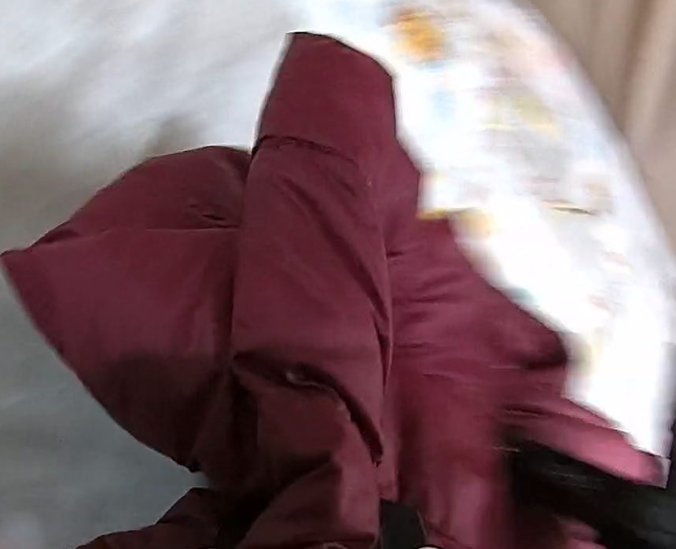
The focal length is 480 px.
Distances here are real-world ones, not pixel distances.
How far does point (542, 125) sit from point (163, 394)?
50.0 cm

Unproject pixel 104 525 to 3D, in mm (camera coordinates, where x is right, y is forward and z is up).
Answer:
(-83, 137, -86)

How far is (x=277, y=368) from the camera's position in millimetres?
98

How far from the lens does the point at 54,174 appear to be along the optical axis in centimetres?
16.4

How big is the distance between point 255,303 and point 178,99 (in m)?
0.16

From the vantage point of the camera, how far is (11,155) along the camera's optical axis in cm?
15.3

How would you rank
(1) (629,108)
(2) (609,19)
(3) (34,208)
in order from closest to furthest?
(3) (34,208), (2) (609,19), (1) (629,108)

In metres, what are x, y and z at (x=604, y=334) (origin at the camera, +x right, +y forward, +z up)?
(0.315, 0.502, -0.061)

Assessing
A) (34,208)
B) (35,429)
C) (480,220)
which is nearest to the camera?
(35,429)

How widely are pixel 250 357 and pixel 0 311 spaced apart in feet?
0.34

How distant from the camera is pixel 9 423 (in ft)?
0.42

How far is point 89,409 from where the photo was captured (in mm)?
149

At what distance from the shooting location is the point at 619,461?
0.17 metres

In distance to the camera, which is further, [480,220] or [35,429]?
[480,220]

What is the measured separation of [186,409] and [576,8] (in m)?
0.67

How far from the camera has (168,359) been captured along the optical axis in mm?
102

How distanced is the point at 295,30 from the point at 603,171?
18.17 inches

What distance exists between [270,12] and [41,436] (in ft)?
0.92

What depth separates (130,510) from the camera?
14.6 cm

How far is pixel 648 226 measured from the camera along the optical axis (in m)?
0.70

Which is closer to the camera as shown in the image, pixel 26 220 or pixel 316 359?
pixel 316 359

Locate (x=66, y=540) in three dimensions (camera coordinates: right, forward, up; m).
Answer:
(-0.094, 0.126, -0.088)

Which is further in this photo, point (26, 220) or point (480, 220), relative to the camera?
point (480, 220)
